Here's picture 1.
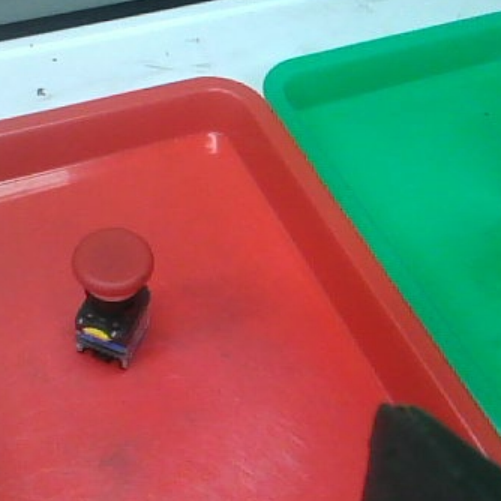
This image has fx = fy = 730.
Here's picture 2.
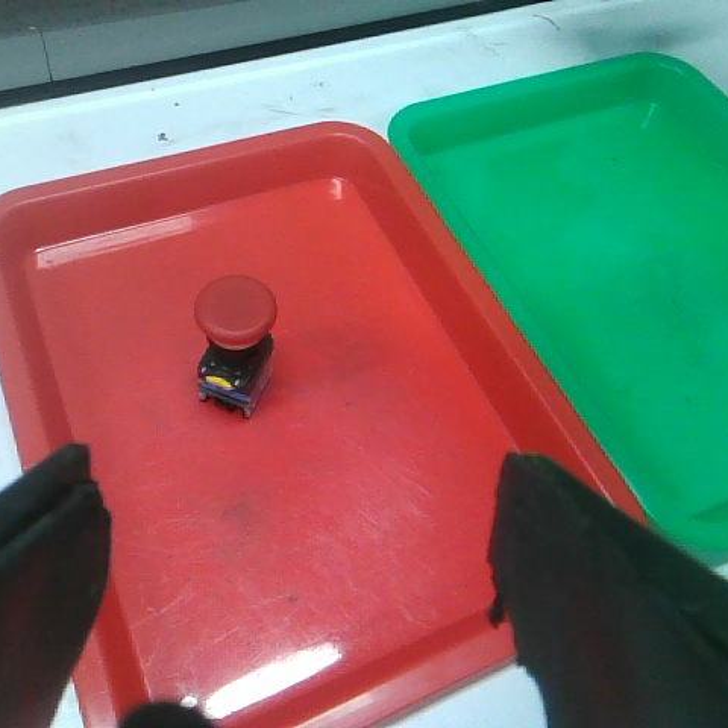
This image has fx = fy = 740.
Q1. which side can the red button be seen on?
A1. left

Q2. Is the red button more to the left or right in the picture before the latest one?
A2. left

